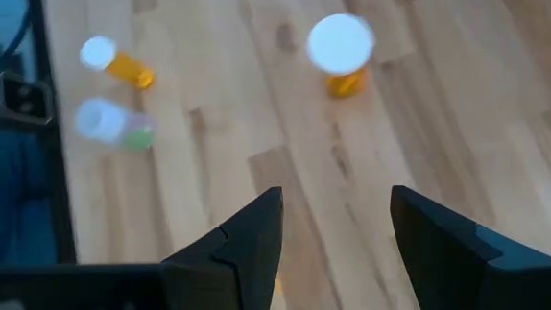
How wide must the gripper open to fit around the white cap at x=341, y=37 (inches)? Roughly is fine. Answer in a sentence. For the white cap at x=341, y=37, the width is 2 in.
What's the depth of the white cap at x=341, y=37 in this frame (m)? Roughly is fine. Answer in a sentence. The white cap at x=341, y=37 lies at roughly 0.22 m from the camera.
